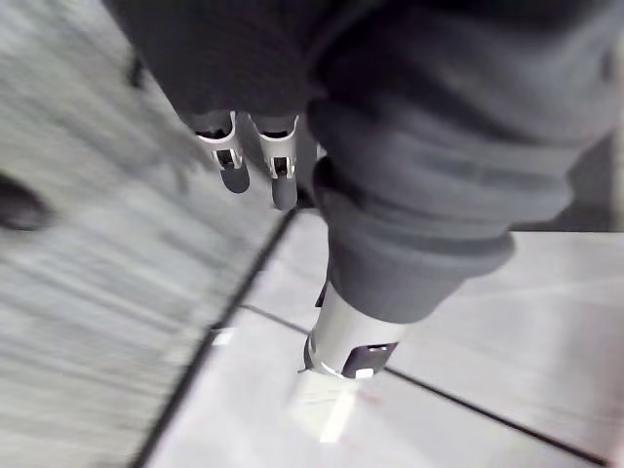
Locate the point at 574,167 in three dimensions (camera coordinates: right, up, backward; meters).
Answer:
(0.213, 0.064, -0.245)

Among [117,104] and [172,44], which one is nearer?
[172,44]

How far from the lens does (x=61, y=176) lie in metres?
0.51

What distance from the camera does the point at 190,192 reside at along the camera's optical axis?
661 mm

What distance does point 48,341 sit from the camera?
0.51m

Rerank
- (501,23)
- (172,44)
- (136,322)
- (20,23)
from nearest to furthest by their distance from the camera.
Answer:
(501,23) → (172,44) → (20,23) → (136,322)

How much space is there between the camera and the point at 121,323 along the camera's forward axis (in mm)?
590

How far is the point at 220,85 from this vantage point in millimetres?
72

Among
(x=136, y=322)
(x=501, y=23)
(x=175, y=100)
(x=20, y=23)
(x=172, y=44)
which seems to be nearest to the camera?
(x=501, y=23)

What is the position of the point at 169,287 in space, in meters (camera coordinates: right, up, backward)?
(-0.327, -0.093, -0.647)

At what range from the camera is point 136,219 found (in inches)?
23.32

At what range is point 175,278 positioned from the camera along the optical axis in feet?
2.15

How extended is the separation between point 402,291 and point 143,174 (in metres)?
0.66

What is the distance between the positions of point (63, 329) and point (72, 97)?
400 mm

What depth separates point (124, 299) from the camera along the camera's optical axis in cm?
59.1

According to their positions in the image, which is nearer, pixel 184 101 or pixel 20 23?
pixel 184 101

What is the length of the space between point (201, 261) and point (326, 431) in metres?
0.46

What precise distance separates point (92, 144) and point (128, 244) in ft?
0.62

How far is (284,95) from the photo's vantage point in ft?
0.22

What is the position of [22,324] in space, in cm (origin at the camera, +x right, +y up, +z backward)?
(-49.2, -13.2, -48.9)

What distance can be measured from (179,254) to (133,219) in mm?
116

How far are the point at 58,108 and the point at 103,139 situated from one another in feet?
0.24

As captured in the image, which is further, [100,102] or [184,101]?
[100,102]
